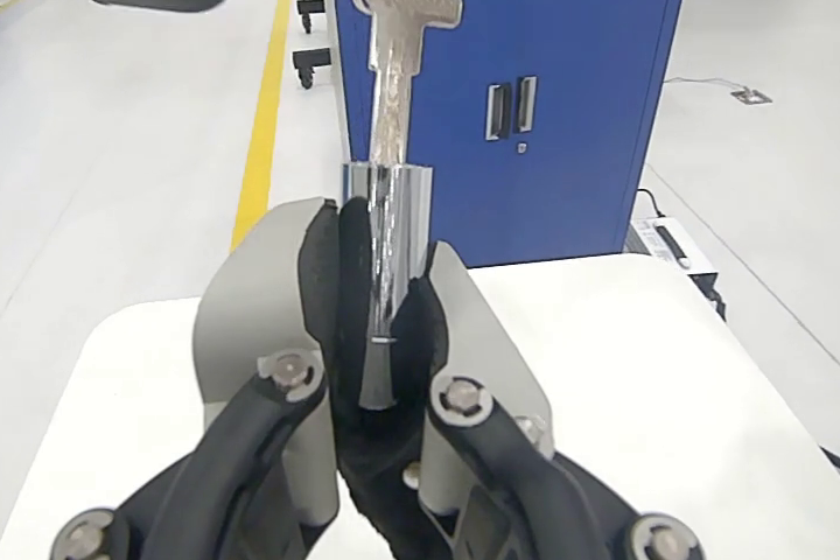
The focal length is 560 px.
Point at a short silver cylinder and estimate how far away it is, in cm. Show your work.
Position in the image: (399, 194)
Endpoints: (387, 166), (387, 407)
Apparent span = 407 - 166 = 241 px
Actual span ≈ 4.6 cm
Depth = focal length × actual span / apparent span = 560 × 4.6 / 241 = 10.7 cm
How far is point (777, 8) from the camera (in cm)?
320.2
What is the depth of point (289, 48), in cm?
303.6
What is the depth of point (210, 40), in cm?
320.5
